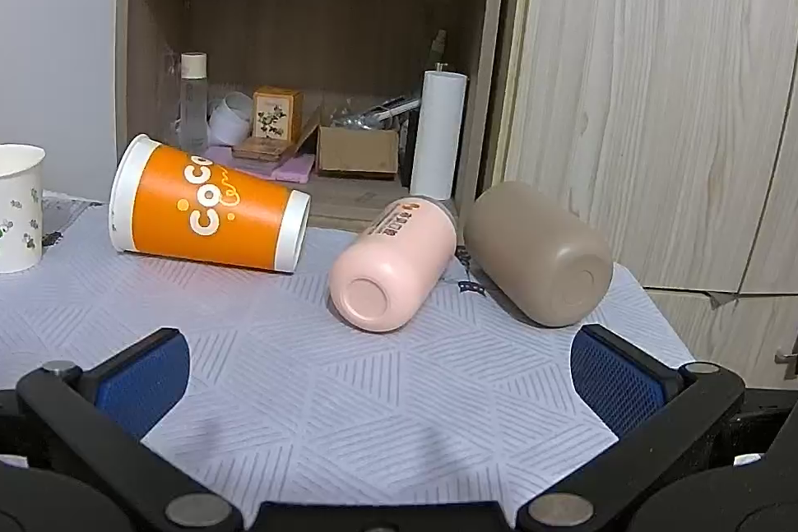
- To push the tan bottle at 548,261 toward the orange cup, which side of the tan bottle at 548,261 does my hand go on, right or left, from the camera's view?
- right
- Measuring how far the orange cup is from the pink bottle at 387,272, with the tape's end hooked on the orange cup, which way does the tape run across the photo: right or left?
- right
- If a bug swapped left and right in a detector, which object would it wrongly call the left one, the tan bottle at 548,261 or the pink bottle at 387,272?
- the tan bottle
